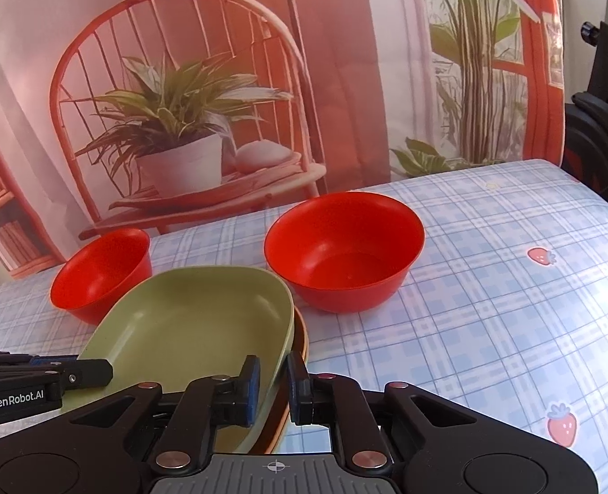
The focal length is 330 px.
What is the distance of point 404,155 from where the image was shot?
1.767 feet

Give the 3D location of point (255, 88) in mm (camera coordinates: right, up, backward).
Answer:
(-65, 232, -441)

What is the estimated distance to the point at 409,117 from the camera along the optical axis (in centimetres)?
49.9

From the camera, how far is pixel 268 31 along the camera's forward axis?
0.390 m

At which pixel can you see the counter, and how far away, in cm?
(489, 311), 21.7 cm

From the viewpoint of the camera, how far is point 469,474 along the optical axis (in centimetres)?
4.5

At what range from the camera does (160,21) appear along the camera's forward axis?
35.0 cm

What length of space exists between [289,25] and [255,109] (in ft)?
0.455

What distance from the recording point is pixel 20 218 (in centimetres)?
47.3

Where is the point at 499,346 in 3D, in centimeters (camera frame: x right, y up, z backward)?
(13.6, -6.3, -19.3)

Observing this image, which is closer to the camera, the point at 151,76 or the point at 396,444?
the point at 396,444

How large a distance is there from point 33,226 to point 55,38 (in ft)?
1.199

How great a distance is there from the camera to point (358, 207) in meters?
0.277

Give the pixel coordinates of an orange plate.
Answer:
[301,347]

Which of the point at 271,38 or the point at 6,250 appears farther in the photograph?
the point at 6,250

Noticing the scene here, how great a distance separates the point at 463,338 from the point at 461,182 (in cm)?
23.0

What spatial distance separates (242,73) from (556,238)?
0.438 meters

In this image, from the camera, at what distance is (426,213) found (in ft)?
1.070
